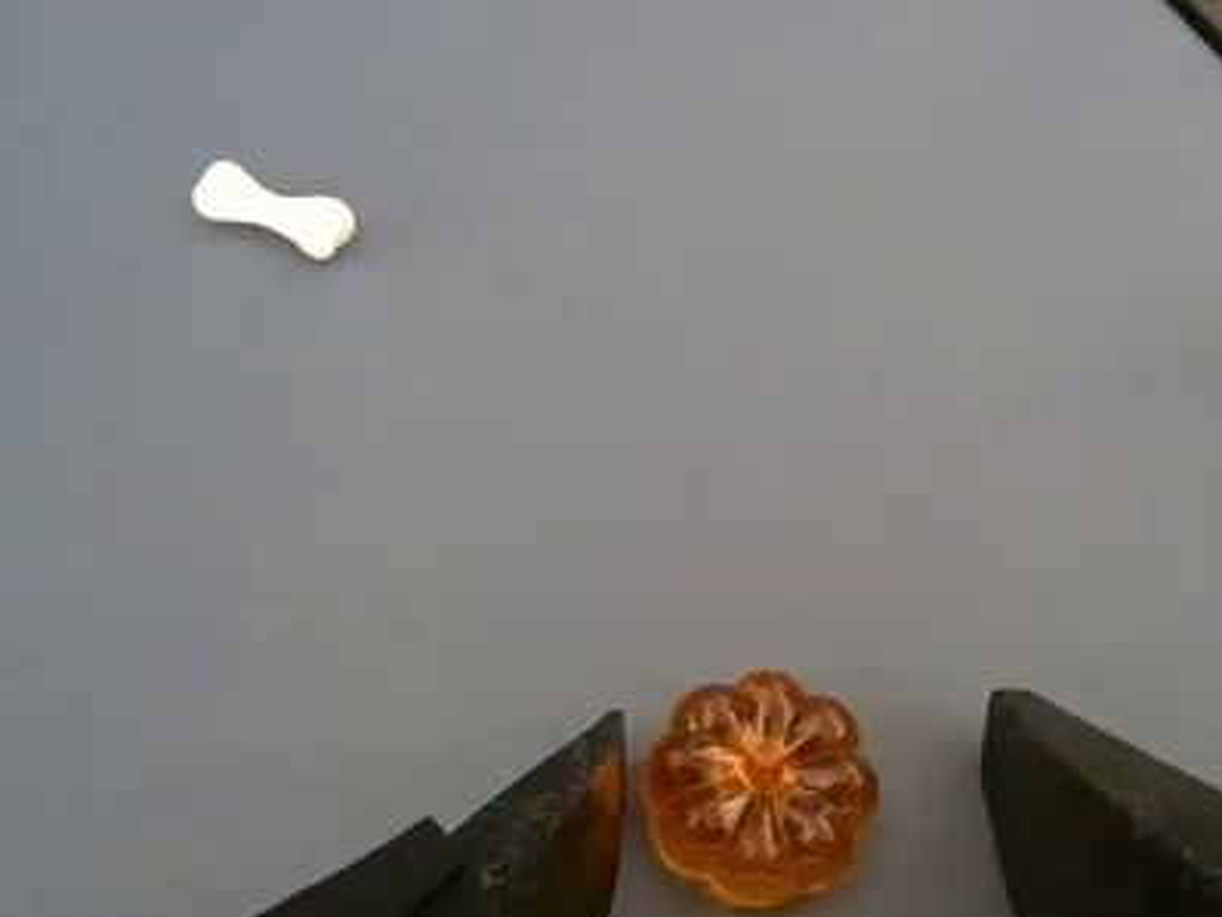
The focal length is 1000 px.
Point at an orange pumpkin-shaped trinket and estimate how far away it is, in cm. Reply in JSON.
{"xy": [763, 791], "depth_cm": 9.8}
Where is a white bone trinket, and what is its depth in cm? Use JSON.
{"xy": [276, 211], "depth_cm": 14.5}
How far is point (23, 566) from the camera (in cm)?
11.8
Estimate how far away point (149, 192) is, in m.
0.151
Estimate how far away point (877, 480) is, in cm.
12.5
